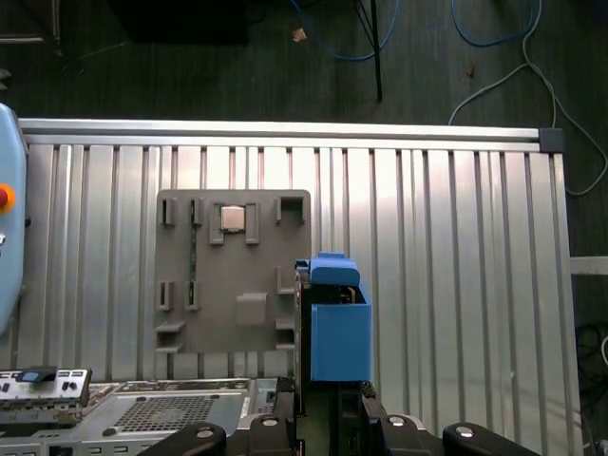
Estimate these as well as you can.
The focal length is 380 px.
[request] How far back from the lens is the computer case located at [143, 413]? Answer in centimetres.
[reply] 37.2
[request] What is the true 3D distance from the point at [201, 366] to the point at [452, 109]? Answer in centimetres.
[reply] 134.7
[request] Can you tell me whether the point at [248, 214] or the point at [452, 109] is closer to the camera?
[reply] point at [248, 214]
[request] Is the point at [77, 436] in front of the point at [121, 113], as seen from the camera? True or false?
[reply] True
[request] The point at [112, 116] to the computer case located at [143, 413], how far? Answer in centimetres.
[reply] 123.1
